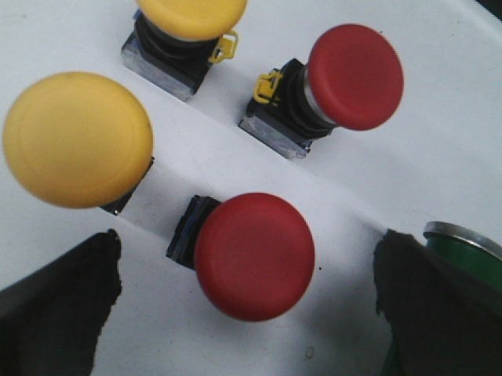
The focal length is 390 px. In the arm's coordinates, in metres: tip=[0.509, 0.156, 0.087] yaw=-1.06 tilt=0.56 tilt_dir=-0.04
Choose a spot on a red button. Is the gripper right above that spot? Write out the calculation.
Red button: pixel (255, 243)
Spot straight below the gripper: (247, 280)
Gap right in the image ≈ 0.003 m
Gap up in the image ≈ 0.011 m
Image right, in the arm's axes = (cos(yaw), sin(yaw)) = (cos(-1.06), sin(-1.06)) = (0.489, -0.872)
Image up, in the arm's axes = (-sin(yaw), cos(yaw)) = (0.872, 0.489)
Move = gap right × image right + gap up × image up = 0.003 × (0.489, -0.872) + 0.011 × (0.872, 0.489) = (0.011, 0.003) m
Target = tip + move = (0.509, 0.156) + (0.011, 0.003) = (0.520, 0.159) m
Length of the move = √(0.011² + 0.003²) = 0.011 m
Lined up (within 0.02 m)? 0.011 < 0.02, so yes
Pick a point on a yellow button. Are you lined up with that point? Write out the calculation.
Yellow button: pixel (79, 137)
Spot straight below the gripper: (247, 280)
Gap right in the image ≈ -0.050 m
Gap up in the image ≈ 0.040 m
Image right, in the arm's axes = (cos(yaw), sin(yaw)) = (cos(-1.06), sin(-1.06)) = (0.489, -0.872)
Image up, in the arm's axes = (-sin(yaw), cos(yaw)) = (0.872, 0.489)
Move = gap right × image right + gap up × image up = -0.050 × (0.489, -0.872) + 0.040 × (0.872, 0.489) = (0.010, 0.063) m
Target = tip + move = (0.509, 0.156) + (0.010, 0.063) = (0.519, 0.219) m
Length of the move = √(0.010² + 0.063²) = 0.064 m
Lined up (within 0.02 m)? 0.064 ≥ 0.02, so no
